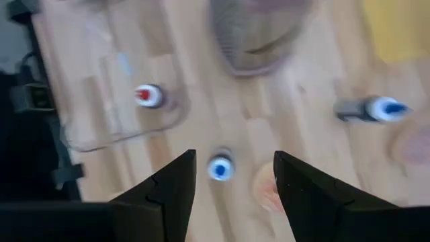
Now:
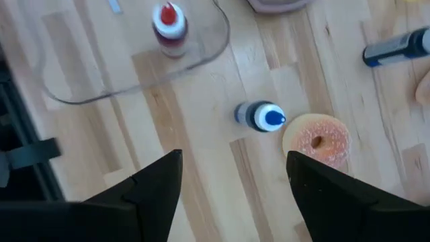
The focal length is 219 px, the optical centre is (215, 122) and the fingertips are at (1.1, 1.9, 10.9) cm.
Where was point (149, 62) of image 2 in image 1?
[148, 113]
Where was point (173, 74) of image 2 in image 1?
[165, 123]
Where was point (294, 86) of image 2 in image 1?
[267, 135]
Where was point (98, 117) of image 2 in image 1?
[112, 155]
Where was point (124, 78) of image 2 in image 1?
[130, 124]
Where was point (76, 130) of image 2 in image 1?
[96, 161]
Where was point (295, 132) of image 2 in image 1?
[261, 178]
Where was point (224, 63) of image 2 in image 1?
[207, 114]
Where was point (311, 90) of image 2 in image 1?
[284, 140]
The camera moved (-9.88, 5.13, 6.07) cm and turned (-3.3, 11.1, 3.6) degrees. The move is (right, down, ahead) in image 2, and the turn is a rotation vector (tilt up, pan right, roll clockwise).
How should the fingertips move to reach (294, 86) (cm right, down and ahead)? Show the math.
In image 1: (267, 135)
Lens distortion: small
Corrected for the turn = (267, 135) rotated by (3.3, -11.1, -3.6) degrees = (224, 120)
Disparity in x = 224 - 294 = -70 px
Pixels from centre = 224 - 215 = 9 px
Depth = (focal length * move right - pixels from centre * move ahead) / disparity = (219 * (-9.88) - 9 * 6.07) / (-70) = (-2163.72 - 54.63) / (-70) = -2218.35 / (-70) = 31.7 cm
Right of the camera ~ 11.6 cm
Down from the camera ~ -5.2 cm
Offset = (right, down, depth) - fingertips = (11.6, -5.2, 31.7) - (1.1, 1.9, 10.9) = (10.5, -7.1, 20.8) cm
Is that point where the fingertips would close? no
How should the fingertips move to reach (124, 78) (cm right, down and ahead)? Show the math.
In image 1: (130, 124)
Lens distortion: small
Corrected for the turn = (130, 124) rotated by (3.3, -11.1, -3.6) degrees = (76, 118)
Disparity in x = 76 - 124 = -48 px
Pixels from centre = 76 - 215 = -139 px
Depth = (focal length * move right - pixels from centre * move ahead) / disparity = (219 * (-9.88) - (-139) * 6.07) / (-48) = (-2163.72 - (-843.73)) / (-48) = -1319.99 / (-48) = 27.5 cm
Right of the camera = (x - centre x) * depth / focal length = (124 - 215) * 27.5 / 219 = -11.4 cm
Down from the camera = (y - centre y) * depth / focal length = (78 - 122) * 27.5 / 219 = -5.5 cm
Offset = (right, down, depth) - fingertips = (-11.4, -5.5, 27.5) - (1.1, 1.9, 10.9) = (-12.5, -7.4, 16.6) cm
Is that point where the fingertips would close? no
